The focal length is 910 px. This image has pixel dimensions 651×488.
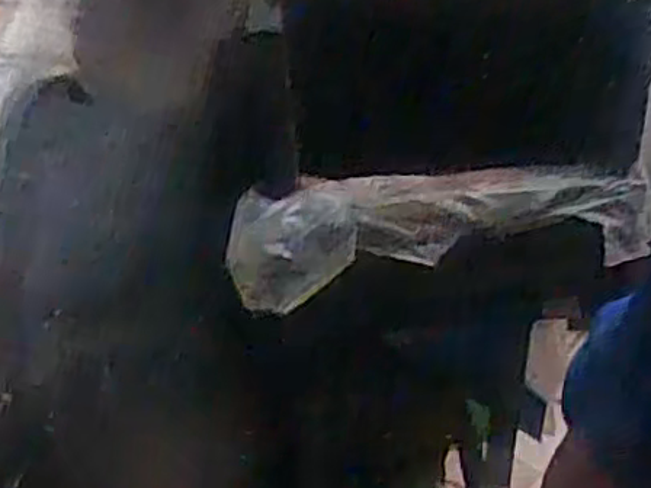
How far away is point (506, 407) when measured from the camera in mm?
1261

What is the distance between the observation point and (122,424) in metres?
1.232

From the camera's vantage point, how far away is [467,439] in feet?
4.334

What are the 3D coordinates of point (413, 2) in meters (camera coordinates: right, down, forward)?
(0.084, -0.232, 0.871)

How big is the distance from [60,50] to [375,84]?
52.7 cm

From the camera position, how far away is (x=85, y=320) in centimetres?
114.6

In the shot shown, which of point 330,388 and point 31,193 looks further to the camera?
point 330,388

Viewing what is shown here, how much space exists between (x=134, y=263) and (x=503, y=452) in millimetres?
600

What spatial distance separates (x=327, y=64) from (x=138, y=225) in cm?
34.3

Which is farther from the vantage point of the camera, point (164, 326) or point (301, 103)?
point (164, 326)

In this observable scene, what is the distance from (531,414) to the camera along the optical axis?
4.066ft

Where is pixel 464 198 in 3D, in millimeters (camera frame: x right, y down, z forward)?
(134, -44, 882)

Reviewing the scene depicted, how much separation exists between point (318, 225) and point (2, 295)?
427 millimetres

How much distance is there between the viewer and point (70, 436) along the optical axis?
1217 mm

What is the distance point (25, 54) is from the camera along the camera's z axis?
1.254 meters

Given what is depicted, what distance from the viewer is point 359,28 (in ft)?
2.979

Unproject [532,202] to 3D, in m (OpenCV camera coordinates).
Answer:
(0.201, -0.040, 0.885)

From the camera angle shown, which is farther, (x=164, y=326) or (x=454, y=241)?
(x=164, y=326)

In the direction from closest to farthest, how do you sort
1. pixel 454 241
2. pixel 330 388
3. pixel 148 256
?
pixel 454 241, pixel 148 256, pixel 330 388

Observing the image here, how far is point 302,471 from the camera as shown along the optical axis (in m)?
1.329

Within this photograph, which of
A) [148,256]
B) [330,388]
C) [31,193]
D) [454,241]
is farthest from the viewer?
[330,388]

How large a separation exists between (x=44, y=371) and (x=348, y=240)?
0.490m

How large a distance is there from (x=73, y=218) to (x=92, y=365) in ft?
0.669
